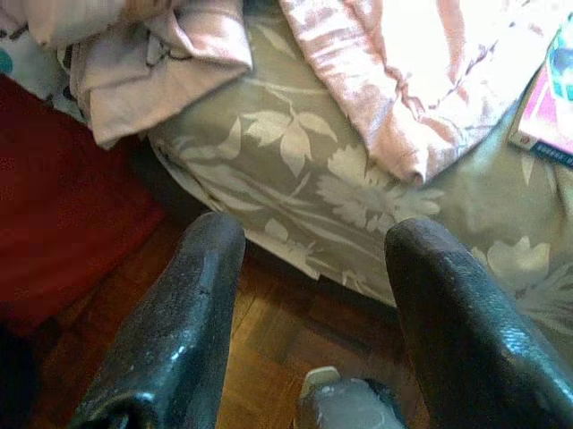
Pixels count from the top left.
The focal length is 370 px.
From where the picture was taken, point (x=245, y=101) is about 32.5 centimetres away.
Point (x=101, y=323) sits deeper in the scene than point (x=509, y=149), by 36.3 centimetres.
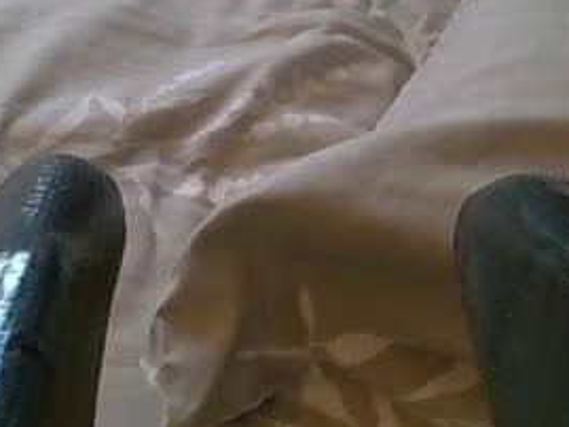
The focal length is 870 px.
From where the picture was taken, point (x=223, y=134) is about 46.0 centimetres away.
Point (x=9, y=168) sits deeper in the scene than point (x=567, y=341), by 34.0 centimetres.
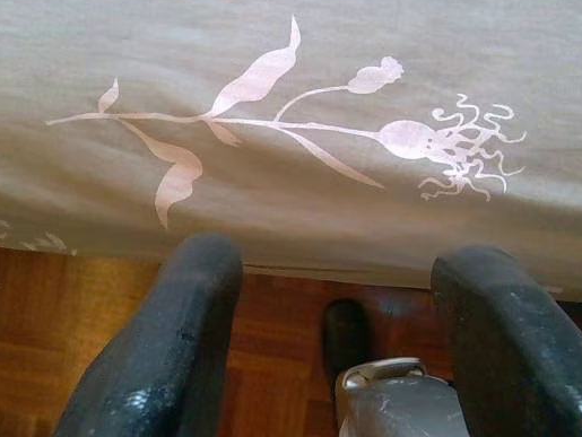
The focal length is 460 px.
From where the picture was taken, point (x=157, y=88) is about 25.5 centimetres away.
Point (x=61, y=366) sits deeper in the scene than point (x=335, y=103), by 47.5 centimetres.
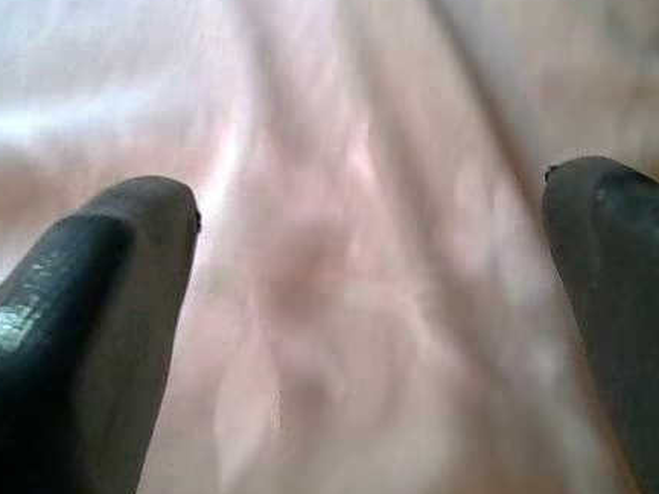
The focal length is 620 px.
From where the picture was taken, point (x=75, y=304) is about 6.3 centimetres away.
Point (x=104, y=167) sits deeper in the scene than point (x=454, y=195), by 3.7 centimetres.
